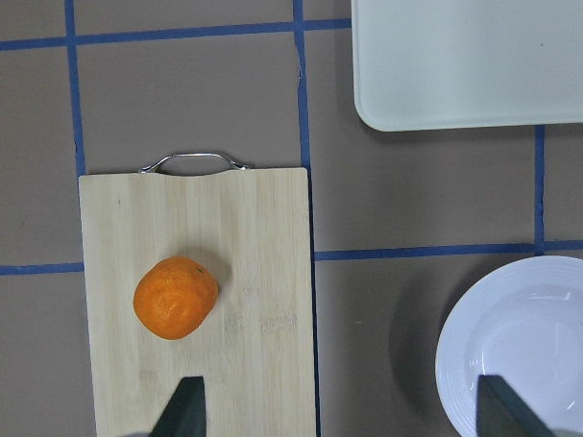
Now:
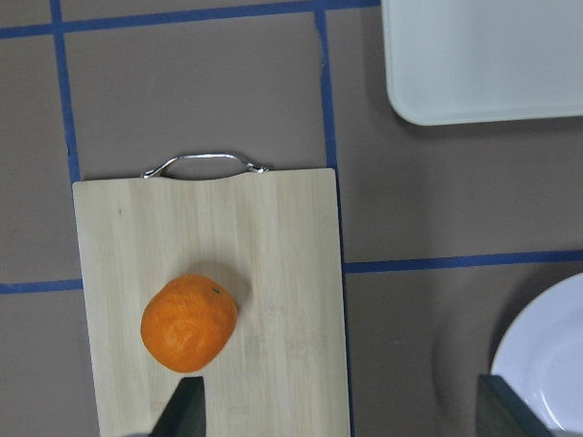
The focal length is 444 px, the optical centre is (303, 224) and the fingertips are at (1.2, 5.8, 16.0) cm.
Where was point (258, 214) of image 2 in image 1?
[239, 206]
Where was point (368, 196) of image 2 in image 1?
[335, 192]
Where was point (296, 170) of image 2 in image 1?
[273, 169]
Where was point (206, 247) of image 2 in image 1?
[193, 234]
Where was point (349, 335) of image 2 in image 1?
[316, 315]
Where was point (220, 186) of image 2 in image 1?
[207, 182]
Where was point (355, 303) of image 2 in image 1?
[322, 287]
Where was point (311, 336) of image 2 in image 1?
[283, 315]
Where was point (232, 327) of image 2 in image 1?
[213, 302]
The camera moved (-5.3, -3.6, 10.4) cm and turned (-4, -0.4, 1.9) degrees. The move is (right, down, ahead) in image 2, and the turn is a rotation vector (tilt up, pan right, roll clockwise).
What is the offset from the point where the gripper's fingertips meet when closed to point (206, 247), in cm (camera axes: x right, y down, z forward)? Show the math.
Same point in image 1: (193, 234)
Lens distortion: small
Without the rotation = (193, 234) rotated by (4, 0.4, -1.9) degrees = (196, 207)
Shift in y = 207 - 247 = -40 px
Pixels from centre = 207 - 224 = -17 px
Depth = (focal length * move down - pixels from centre * move ahead) / shift = (444 * (-3.6) - (-17) * 10.4) / (-40) = (-1598.4 - (-176.8)) / (-40) = -1421.6 / (-40) = 35.5 cm
Right of the camera = (x - centre x) * depth / focal length = (206 - 303) * 35.5 / 444 = -7.8 cm
Down from the camera = (y - centre y) * depth / focal length = (247 - 224) * 35.5 / 444 = 1.8 cm
Offset = (right, down, depth) - fingertips = (-7.8, 1.8, 35.5) - (1.2, 5.8, 16.0) = (-9.0, -4.0, 19.5) cm
Between the fingers? no
